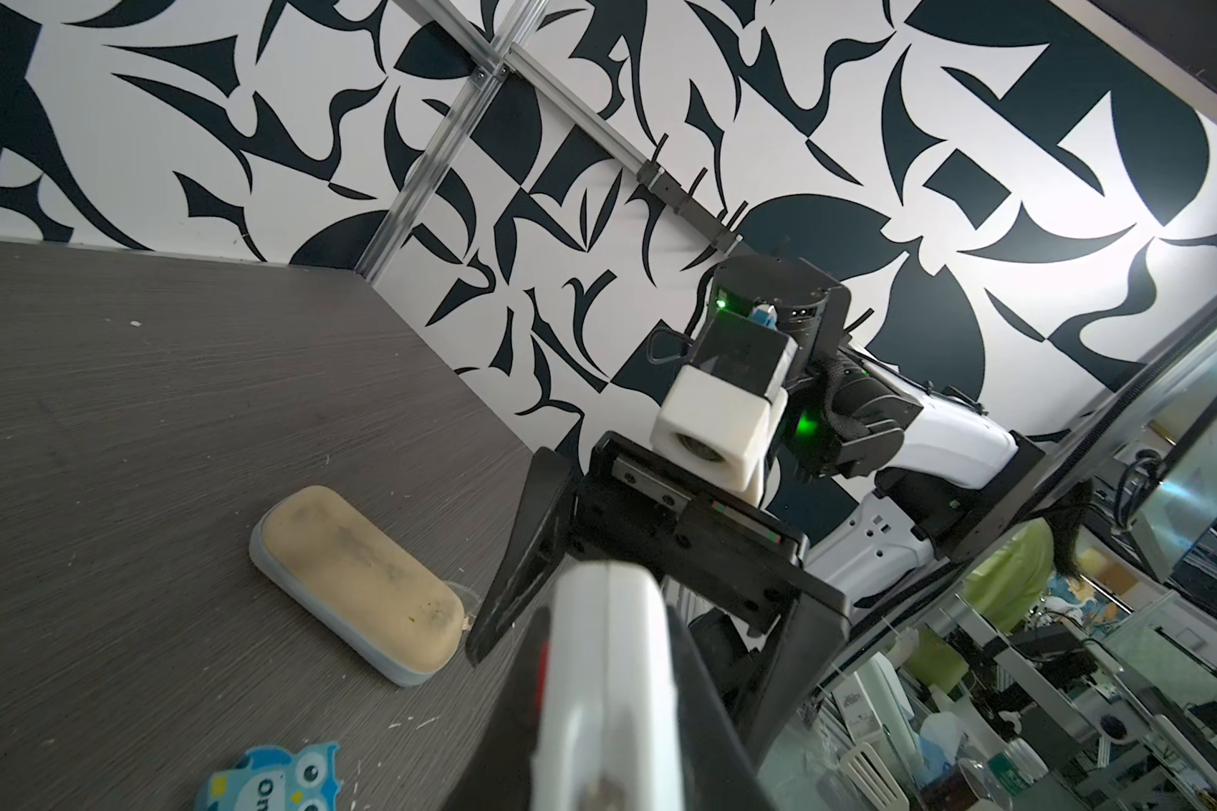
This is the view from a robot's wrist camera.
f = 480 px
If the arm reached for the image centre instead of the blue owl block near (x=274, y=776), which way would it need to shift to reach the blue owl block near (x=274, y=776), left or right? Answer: left
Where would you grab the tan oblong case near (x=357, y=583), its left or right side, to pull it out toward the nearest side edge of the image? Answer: left
